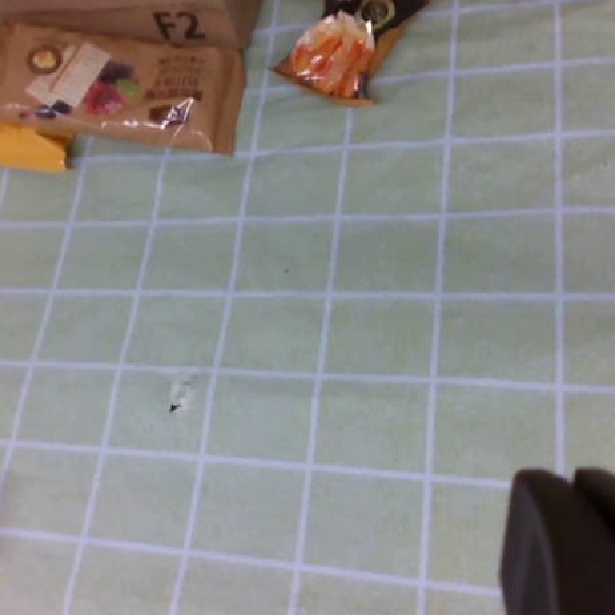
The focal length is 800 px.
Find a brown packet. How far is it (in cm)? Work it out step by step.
Location: (48, 79)
Opposite edges: (99, 136), (112, 37)
Span in pixels = √((112 - 99)² + (136 - 37)²) = 100 px
Real span ≈ 5.5 cm
Depth = focal length · real span / span in pixels = 800 · 5.5 / 100 = 44.0 cm
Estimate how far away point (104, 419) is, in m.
0.371
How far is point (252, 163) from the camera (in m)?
0.407
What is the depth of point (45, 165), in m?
0.436
